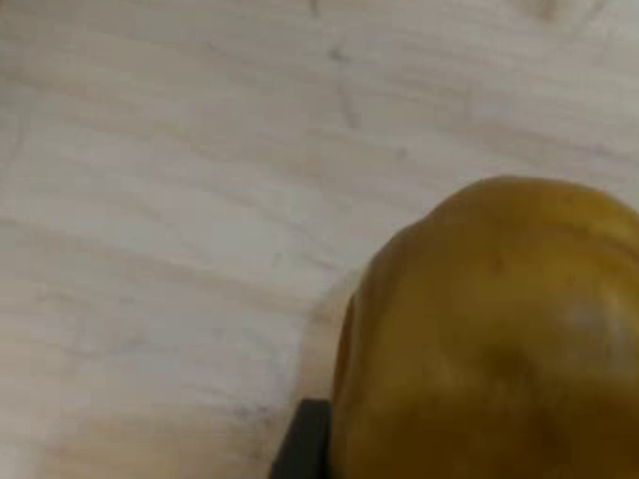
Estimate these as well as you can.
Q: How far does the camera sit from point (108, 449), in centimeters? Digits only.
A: 23.8
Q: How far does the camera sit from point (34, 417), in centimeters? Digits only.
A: 24.0
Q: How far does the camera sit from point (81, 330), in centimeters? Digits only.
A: 24.4
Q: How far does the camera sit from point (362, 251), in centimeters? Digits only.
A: 24.9
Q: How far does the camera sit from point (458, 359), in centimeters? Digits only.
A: 15.0
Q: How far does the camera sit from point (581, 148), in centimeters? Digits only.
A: 25.6
